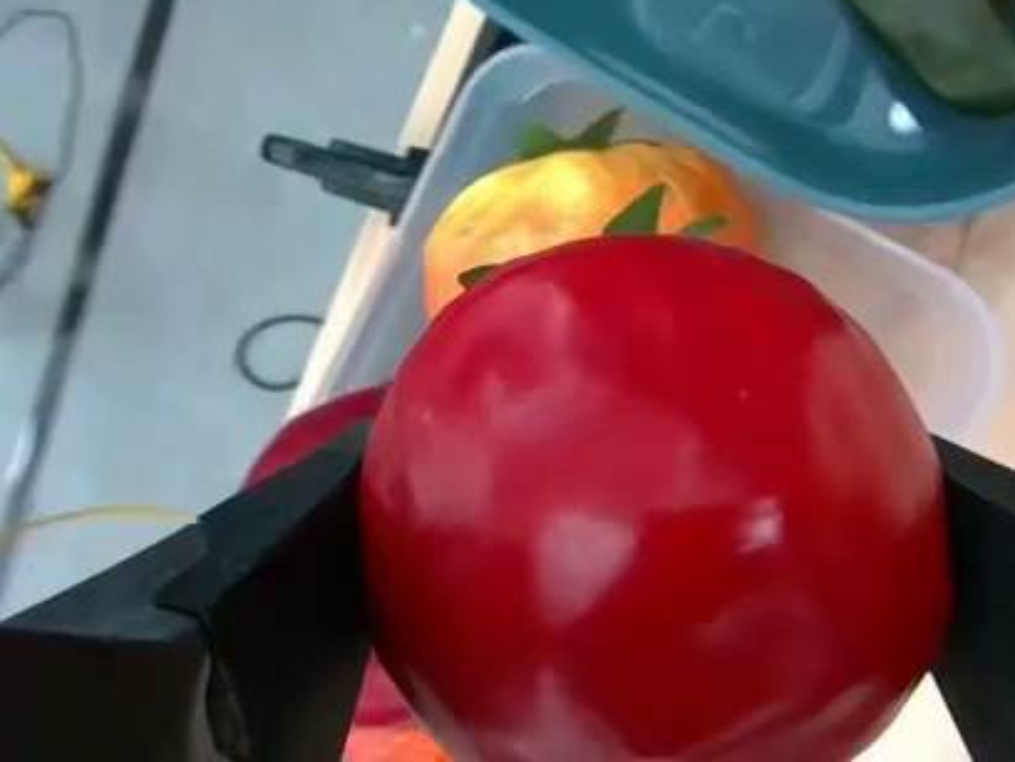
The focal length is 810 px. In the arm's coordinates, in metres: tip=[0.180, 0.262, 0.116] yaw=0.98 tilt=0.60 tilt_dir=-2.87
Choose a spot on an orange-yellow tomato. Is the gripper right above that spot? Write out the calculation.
Orange-yellow tomato: pixel (591, 204)
Going straight down, the gripper lands at: (636, 464)
Error right in the image ≈ -0.027 m
Error up in the image ≈ 0.044 m
Image right, in the arm's axes = (cos(yaw), sin(yaw)) = (cos(0.98), sin(0.98)) = (0.557, 0.830)
Image up, in the arm's axes = (-sin(yaw), cos(yaw)) = (-0.830, 0.557)
Move = error right × image right + error up × image up = -0.027 × (0.557, 0.830) + 0.044 × (-0.830, 0.557) = (-0.052, 0.002) m
Target = tip + move = (0.180, 0.262) + (-0.052, 0.002) = (0.128, 0.264) m
Distance to move = √((-0.052)² + 0.002²) = 0.052 m
Lined up (within 0.02 m)? 0.052 ≥ 0.02, so no
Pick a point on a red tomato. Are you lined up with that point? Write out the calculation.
Red tomato: pixel (656, 500)
Going straight down, the gripper lands at: (636, 464)
Error right in the image ≈ 0.017 m
Error up in the image ≈ 0.003 m
Image right, in the arm's axes = (cos(yaw), sin(yaw)) = (cos(0.98), sin(0.98)) = (0.557, 0.830)
Image up, in the arm's axes = (-sin(yaw), cos(yaw)) = (-0.830, 0.557)
Move = error right × image right + error up × image up = 0.017 × (0.557, 0.830) + 0.003 × (-0.830, 0.557) = (0.007, 0.016) m
Target = tip + move = (0.180, 0.262) + (0.007, 0.016) = (0.187, 0.278) m
Distance to move = √(0.007² + 0.016²) = 0.017 m
Lined up (within 0.02 m)? 0.017 < 0.02, so yes
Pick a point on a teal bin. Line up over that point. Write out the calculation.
Teal bin: pixel (755, 80)
Going straight down, the gripper lands at: (636, 464)
Error right in the image ≈ -0.010 m, ignoring height (the point only appears right of the landing spot because of the viewpoint)
Error up in the image ≈ 0.086 m
Image right, in the arm's axes = (cos(yaw), sin(yaw)) = (cos(0.98), sin(0.98)) = (0.557, 0.830)
Image up, in the arm's axes = (-sin(yaw), cos(yaw)) = (-0.830, 0.557)
Move = error right × image right + error up × image up = -0.010 × (0.557, 0.830) + 0.086 × (-0.830, 0.557) = (-0.077, 0.040) m
Target = tip + move = (0.180, 0.262) + (-0.077, 0.040) = (0.103, 0.302) m
Distance to move = √((-0.077)² + 0.040²) = 0.087 m
Lined up before the move (within 0.02 m)? 0.087 ≥ 0.02, so no
